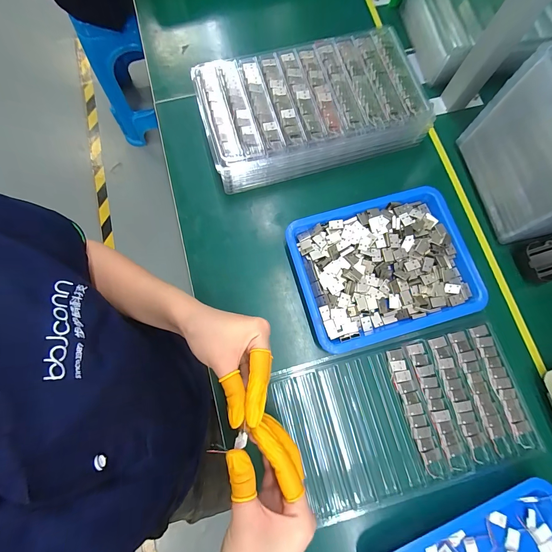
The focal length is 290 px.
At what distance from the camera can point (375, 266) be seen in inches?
14.34

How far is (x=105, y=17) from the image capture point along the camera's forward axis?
866mm

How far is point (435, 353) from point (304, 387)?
166mm

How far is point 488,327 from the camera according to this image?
35.7 cm

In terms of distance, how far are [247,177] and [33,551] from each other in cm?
37.2

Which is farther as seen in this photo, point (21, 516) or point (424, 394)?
point (424, 394)

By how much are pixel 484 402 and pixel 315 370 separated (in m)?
0.200

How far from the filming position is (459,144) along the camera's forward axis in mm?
419

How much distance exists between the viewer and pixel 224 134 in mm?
358

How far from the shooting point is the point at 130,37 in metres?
0.928

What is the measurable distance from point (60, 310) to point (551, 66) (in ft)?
1.692

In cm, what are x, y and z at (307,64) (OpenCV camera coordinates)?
(4.4, -29.2, 39.3)

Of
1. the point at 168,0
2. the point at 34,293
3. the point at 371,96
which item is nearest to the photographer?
the point at 34,293

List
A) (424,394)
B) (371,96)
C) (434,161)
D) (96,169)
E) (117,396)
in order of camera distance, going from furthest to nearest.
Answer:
1. (96,169)
2. (434,161)
3. (371,96)
4. (424,394)
5. (117,396)

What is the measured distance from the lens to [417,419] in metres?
0.331

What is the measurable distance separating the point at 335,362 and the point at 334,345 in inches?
1.05

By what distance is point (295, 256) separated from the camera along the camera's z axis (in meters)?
0.369

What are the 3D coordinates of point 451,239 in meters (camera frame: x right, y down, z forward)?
(0.224, -0.047, 0.364)

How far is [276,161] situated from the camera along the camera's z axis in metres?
0.366

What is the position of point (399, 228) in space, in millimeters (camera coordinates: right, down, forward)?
(161, -62, 371)

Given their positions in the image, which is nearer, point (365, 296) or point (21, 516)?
point (21, 516)

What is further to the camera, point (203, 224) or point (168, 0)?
point (168, 0)

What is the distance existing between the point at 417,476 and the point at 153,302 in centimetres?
34.5
